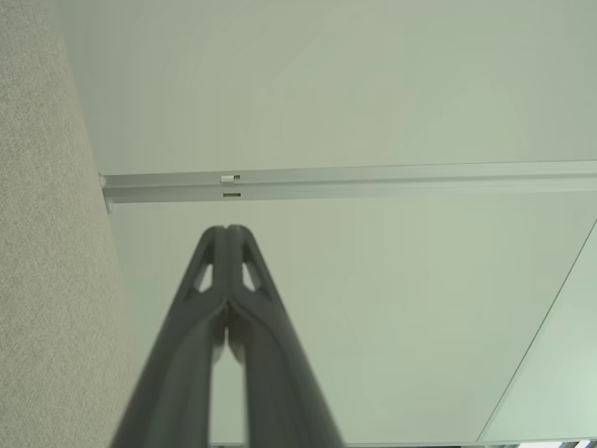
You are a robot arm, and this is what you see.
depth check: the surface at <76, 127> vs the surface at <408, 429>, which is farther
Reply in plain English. Of the surface at <76, 127> and the surface at <408, 429>, the more distant from the viewpoint is the surface at <408, 429>.
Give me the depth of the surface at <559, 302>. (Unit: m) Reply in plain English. The surface at <559, 302> is at a depth of 0.898 meters.
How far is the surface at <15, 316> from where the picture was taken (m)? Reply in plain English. The distance from the camera to the surface at <15, 316> is 0.217 meters.
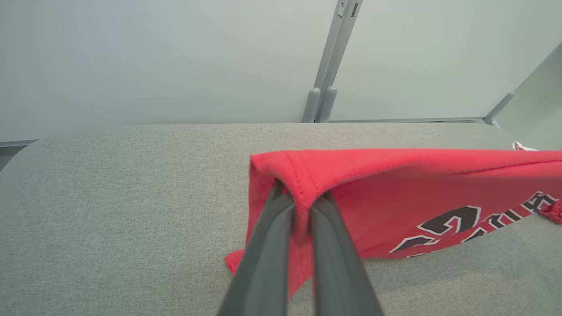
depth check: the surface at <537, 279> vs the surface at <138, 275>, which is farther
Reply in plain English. Of the surface at <537, 279> and the surface at <138, 275>, the more distant from the viewpoint is the surface at <537, 279>.
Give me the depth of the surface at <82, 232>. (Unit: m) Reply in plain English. The surface at <82, 232> is at a depth of 0.286 meters.
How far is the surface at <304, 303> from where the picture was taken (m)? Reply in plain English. The distance from the camera to the surface at <304, 303> is 0.263 meters.
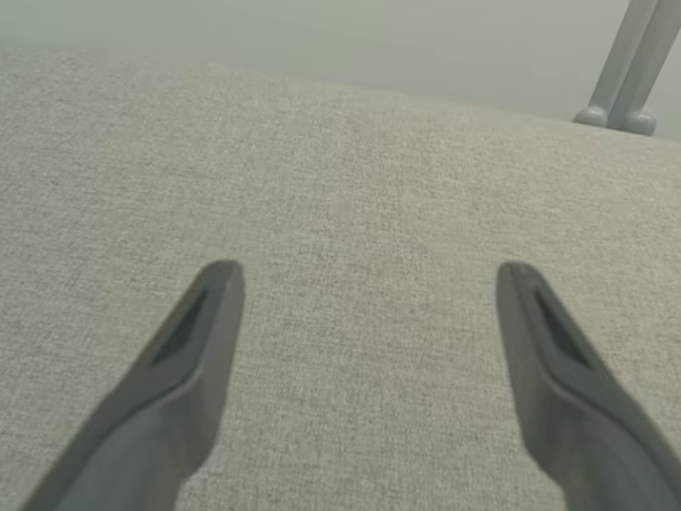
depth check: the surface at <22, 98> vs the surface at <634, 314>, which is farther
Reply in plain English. Of the surface at <22, 98> and the surface at <634, 314>, the more distant from the viewpoint is the surface at <22, 98>.
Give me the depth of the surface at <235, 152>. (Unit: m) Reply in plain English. The surface at <235, 152> is at a depth of 0.307 meters.
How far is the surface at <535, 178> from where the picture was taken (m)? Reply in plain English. The distance from the camera to the surface at <535, 178> is 0.320 meters.
